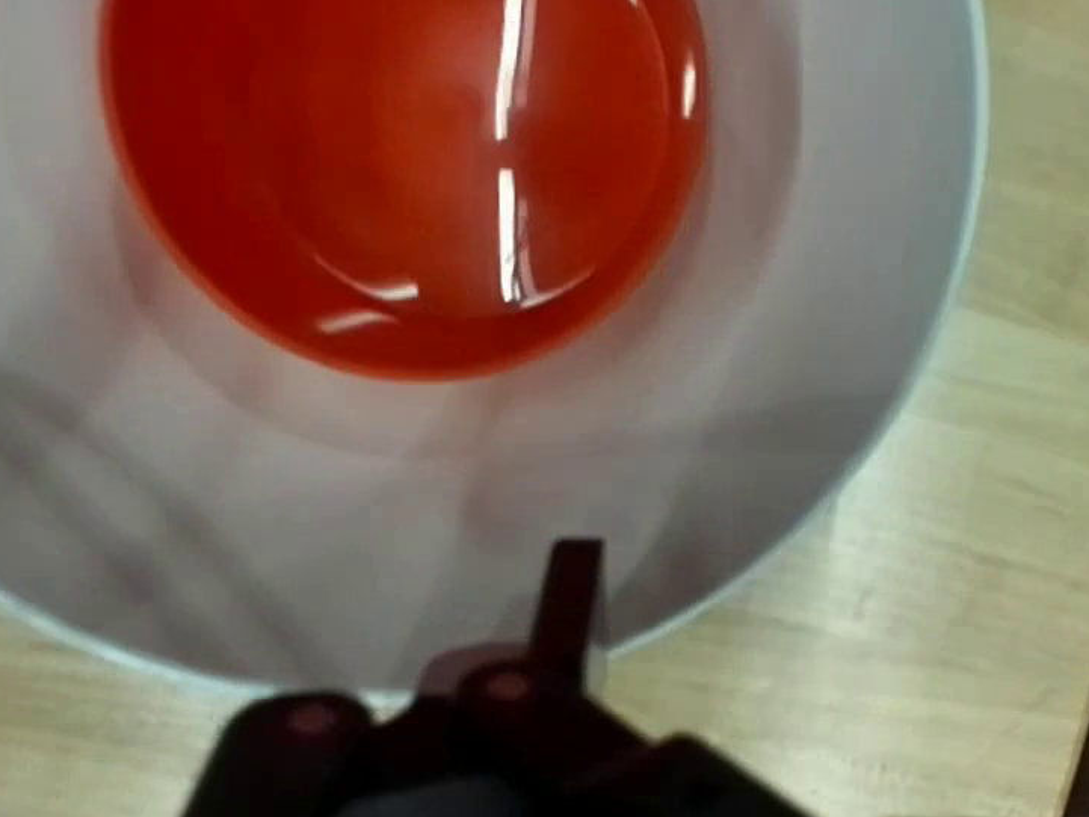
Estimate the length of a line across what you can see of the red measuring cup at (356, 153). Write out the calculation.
True size: about 11.0 cm
Endpoints: (118, 153), (704, 153)
Apparent size = 704 - 118 = 586 px
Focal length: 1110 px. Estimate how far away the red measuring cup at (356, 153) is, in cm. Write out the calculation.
Distance from the camera = focal length * true size / apparent size = 1110 * 11.0 / 586 = 20.8 cm
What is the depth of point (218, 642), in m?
0.17
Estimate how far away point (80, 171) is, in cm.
20.2
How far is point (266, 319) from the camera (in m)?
0.21
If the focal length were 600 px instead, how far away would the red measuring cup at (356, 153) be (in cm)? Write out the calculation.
Distance from the camera = focal length * true size / apparent size = 600 * 11.0 / 586 = 11.3 cm
